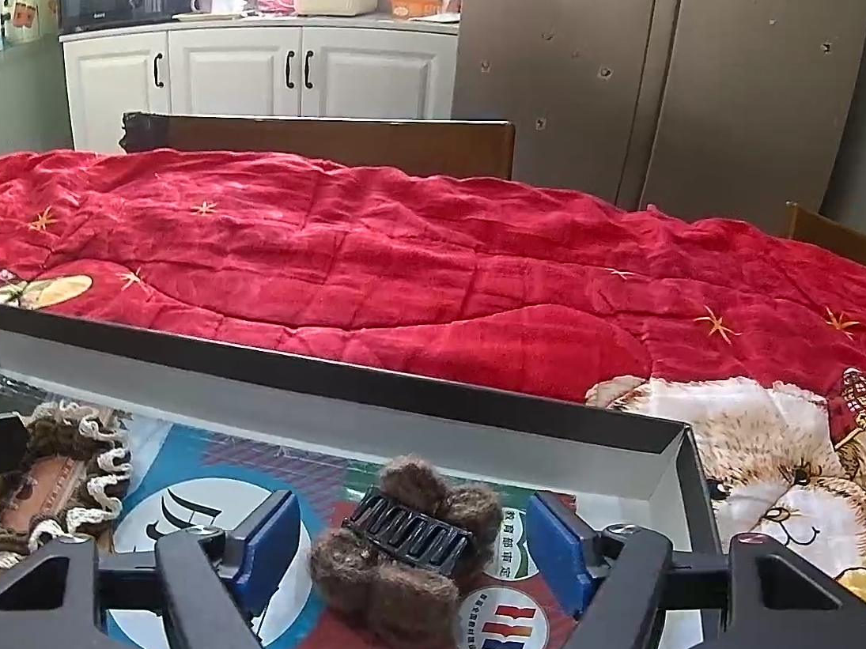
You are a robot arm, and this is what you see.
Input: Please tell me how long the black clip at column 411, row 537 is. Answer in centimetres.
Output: around 3.4 cm
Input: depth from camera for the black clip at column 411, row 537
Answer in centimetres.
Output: around 16.1 cm
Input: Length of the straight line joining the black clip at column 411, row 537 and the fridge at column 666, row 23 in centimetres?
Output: around 122.4 cm
